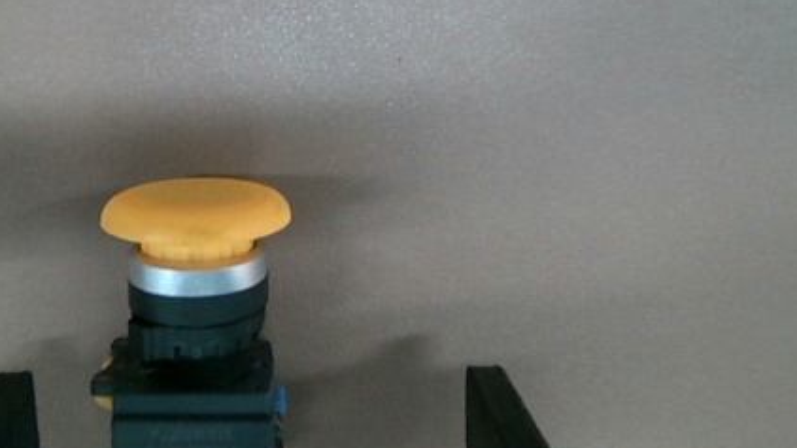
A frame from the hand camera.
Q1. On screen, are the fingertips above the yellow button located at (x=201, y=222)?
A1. no

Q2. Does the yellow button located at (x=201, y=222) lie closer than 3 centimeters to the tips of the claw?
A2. no

